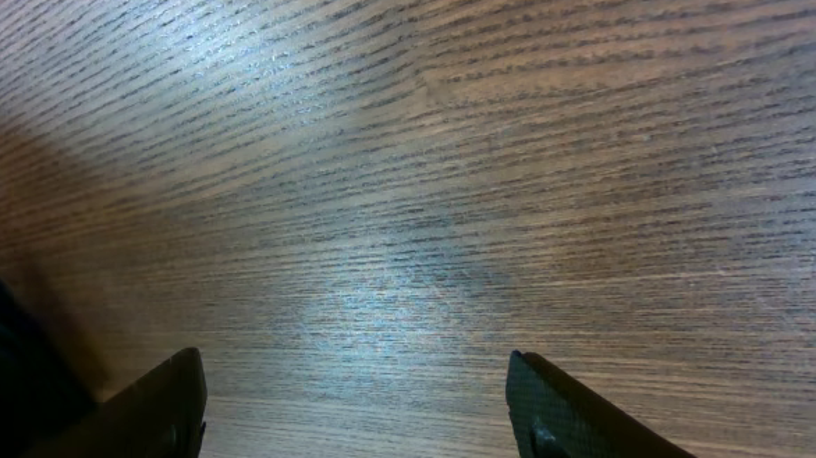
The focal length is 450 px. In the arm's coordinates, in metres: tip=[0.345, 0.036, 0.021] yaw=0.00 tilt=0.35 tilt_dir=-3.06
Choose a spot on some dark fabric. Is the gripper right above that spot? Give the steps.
Dark fabric: pixel (6, 396)
Spot straight below the gripper: (406, 286)
Gap right in the picture ~ -0.178 m
Gap up in the picture ~ -0.095 m
Picture right, in the arm's axes = (cos(yaw), sin(yaw)) = (cos(0.00), sin(0.00)) = (1.000, 0.000)
Picture up, in the arm's axes = (-sin(yaw), cos(yaw)) = (0.000, 1.000)
Move = gap right * picture right + gap up * picture up = -0.178 * (1.000, 0.000) + (-0.095) * (0.000, 1.000) = (-0.178, -0.095) m
Target = tip + move = (0.345, 0.036) + (-0.178, -0.095) = (0.167, -0.059) m
Length of the move = sqrt((-0.178)**2 + (-0.095)**2) = 0.202 m
Lined up (within 0.02 m)? 0.202 >= 0.02, so no
